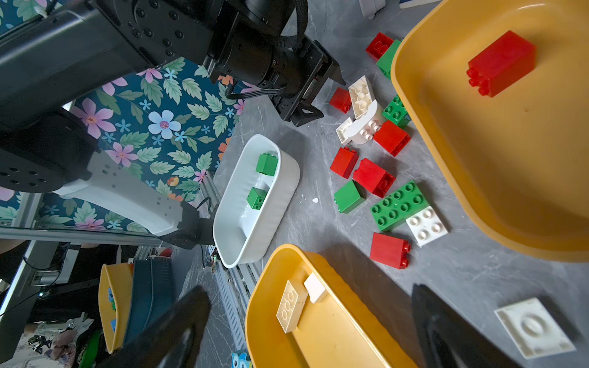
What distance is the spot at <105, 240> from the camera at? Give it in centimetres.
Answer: ~70.8 cm
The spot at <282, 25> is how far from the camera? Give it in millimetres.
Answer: ~207 mm
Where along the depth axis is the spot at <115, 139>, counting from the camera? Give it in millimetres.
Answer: ~633 mm
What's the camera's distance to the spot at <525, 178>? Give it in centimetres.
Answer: ~18.9 cm
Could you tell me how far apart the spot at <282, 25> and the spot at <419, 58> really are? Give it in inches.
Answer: ~6.7 in
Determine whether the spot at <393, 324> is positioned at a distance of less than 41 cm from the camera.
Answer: yep
